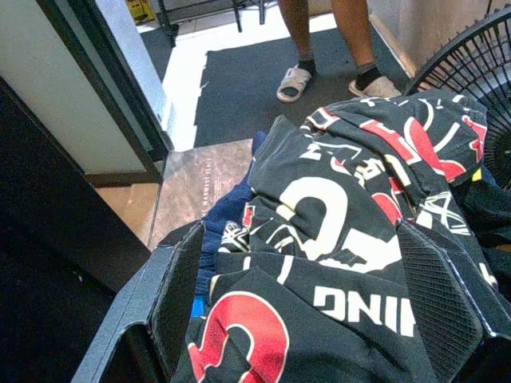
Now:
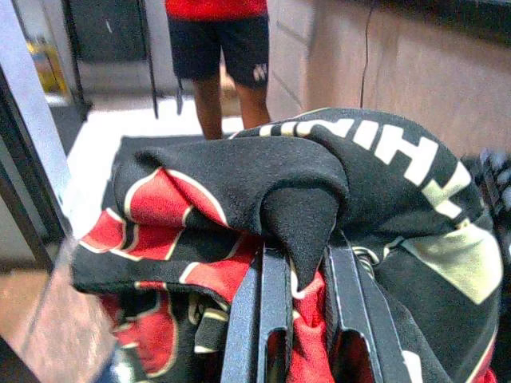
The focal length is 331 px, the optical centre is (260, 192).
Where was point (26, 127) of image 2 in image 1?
[117, 46]
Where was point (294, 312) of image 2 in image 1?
out of view
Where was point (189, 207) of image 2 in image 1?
out of view
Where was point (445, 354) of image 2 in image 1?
out of view
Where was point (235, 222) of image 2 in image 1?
out of view
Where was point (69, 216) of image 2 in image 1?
[169, 133]
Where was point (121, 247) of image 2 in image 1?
out of view
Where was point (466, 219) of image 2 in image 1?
out of view
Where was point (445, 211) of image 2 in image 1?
out of view
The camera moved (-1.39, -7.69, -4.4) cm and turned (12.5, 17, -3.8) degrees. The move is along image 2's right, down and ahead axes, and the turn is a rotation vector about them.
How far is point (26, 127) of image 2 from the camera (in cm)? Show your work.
In image 1: (117, 46)
Lens distortion: small
With the camera's turn undone = (117, 46) rotated by (-12.5, -17, 3.8) degrees = (7, 94)
Disparity in y = 94 - 127 = -33 px
Pixels from centre = 94 - 192 = -98 px
Depth = (focal length * move down - pixels from centre * move ahead) / disparity = (331 * (-7.69) - (-98) * (-4.4)) / (-33) = (-2545.39 - 431.2) / (-33) = -2976.59 / (-33) = 90.2 cm
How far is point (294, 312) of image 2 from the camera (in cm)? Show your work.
In image 1: out of view, so can't triangulate
Depth by eye: about 7.6 cm
